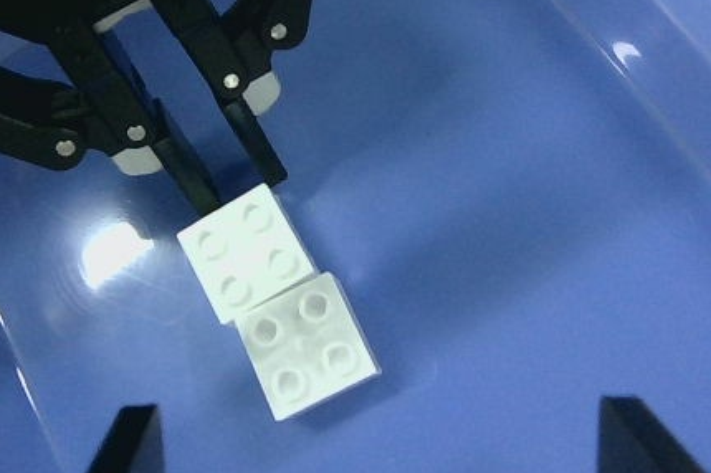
(1) Teleop here, how wide is the white block near <303, 339> so I can set the jaws, in centimeters? Round it.
Solution: Approximately 3 centimeters
